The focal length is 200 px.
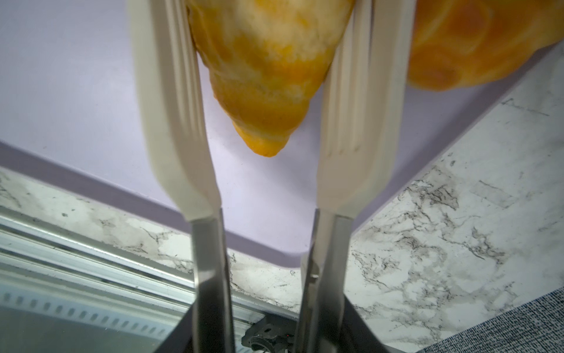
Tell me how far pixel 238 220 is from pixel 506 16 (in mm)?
183

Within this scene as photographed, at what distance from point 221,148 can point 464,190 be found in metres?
0.208

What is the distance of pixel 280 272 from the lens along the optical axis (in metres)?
0.209

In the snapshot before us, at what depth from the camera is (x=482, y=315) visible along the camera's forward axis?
1.015ft

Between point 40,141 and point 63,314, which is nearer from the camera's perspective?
point 40,141

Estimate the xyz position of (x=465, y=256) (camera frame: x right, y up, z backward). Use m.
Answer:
(0.218, -0.092, -0.223)

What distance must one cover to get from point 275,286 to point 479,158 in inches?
8.58

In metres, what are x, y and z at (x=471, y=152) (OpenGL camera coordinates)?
(0.153, 0.012, -0.152)

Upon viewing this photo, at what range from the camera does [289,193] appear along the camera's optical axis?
15.2cm

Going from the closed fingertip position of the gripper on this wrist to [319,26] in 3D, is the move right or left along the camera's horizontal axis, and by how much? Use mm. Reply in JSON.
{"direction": "right", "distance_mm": 16}

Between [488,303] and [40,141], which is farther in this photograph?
[488,303]

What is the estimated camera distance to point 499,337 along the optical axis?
35.2 centimetres

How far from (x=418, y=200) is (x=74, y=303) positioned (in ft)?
1.147

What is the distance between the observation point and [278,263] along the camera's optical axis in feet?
0.592

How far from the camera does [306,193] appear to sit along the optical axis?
154 millimetres

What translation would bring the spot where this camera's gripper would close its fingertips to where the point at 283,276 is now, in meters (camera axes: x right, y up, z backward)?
(0.011, -0.058, -0.119)

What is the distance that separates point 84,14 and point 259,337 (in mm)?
334

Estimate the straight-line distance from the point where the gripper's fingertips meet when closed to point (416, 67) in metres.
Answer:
0.119

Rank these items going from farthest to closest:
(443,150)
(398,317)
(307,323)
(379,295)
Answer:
(398,317) → (379,295) → (443,150) → (307,323)

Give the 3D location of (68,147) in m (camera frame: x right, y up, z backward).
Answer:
(-0.127, 0.013, -0.121)

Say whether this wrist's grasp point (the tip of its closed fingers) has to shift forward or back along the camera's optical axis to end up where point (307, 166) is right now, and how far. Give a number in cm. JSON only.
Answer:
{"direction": "forward", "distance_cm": 4.7}

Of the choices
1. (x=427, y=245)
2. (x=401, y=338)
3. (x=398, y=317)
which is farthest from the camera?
(x=401, y=338)

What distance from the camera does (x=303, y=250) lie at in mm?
187

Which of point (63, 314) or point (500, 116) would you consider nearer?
point (500, 116)

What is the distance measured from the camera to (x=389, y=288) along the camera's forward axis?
0.244m

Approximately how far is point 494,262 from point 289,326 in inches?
10.24

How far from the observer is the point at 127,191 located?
0.140 m
